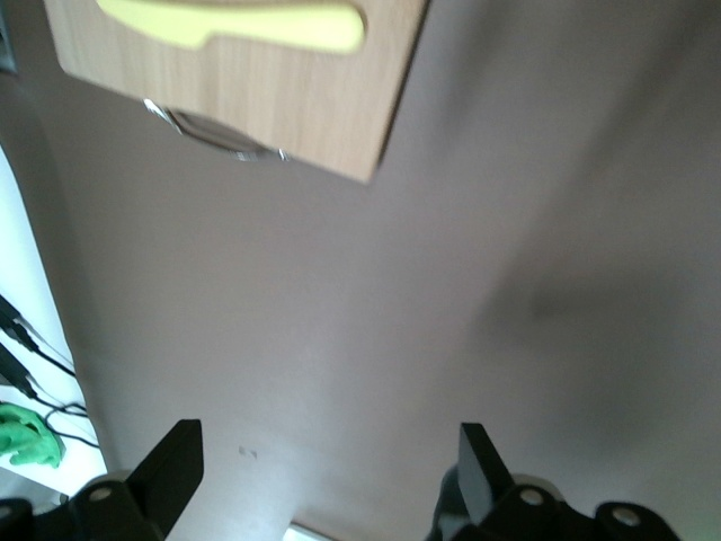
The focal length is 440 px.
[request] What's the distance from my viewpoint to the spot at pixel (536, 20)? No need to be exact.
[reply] Approximately 23 cm
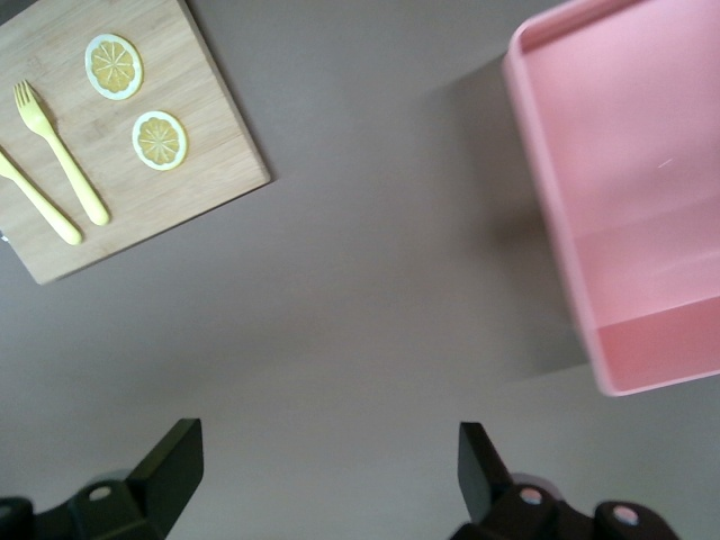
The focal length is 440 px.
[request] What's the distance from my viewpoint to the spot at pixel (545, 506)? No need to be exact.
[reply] Approximately 10 cm
